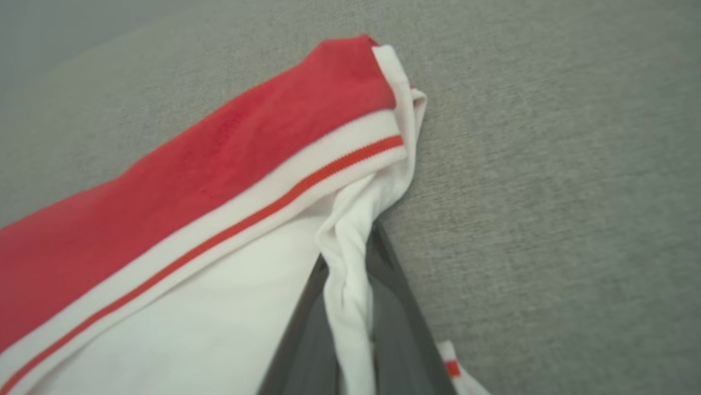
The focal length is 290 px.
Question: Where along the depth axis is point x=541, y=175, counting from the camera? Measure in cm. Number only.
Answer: 9.7

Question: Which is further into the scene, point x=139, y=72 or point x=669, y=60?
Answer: point x=139, y=72

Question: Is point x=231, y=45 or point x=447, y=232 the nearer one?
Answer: point x=447, y=232

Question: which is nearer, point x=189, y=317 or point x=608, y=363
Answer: point x=608, y=363

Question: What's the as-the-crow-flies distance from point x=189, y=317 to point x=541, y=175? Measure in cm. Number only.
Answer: 12.7

